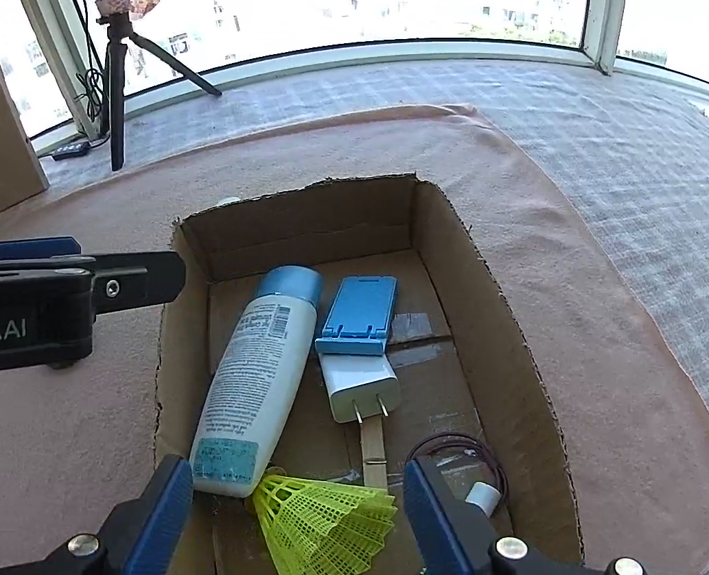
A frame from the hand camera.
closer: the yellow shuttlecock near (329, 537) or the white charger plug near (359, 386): The yellow shuttlecock
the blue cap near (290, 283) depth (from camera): 244 mm
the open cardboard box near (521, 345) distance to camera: 186 mm
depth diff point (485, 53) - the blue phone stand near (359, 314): 363 mm
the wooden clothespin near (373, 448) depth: 199 mm
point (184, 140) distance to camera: 457 mm
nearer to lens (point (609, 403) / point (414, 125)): Point (609, 403)
